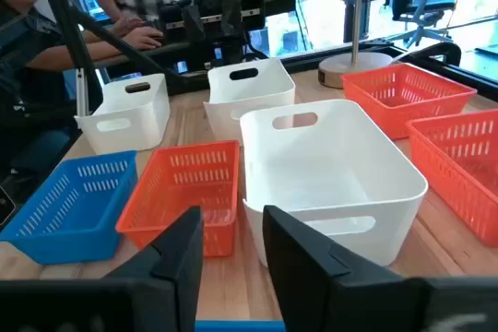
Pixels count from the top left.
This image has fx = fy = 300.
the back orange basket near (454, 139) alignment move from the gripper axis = Right: 27.4 centimetres; down: 3.5 centimetres.
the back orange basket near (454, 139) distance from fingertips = 36.4 centimetres.
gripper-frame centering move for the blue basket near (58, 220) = Left: 20.1 centimetres; down: 14.2 centimetres.
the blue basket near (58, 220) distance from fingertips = 34.1 centimetres.
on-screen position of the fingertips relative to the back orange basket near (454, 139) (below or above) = Below.
